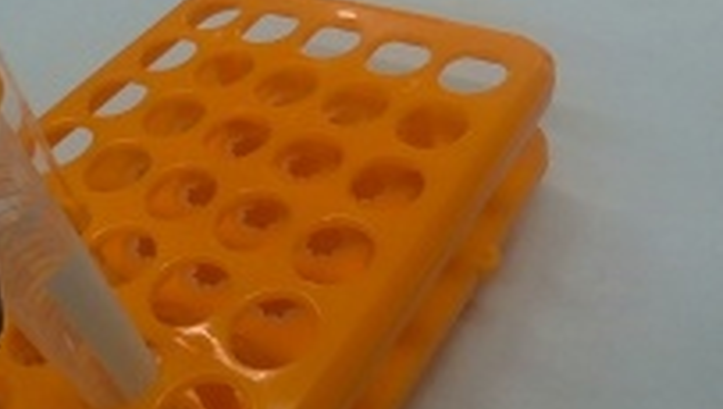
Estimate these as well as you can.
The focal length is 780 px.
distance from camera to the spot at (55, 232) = 4.5 in
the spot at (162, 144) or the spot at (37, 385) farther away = the spot at (162, 144)
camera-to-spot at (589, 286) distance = 8.3 in
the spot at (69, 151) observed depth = 8.6 in
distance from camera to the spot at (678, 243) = 8.5 in
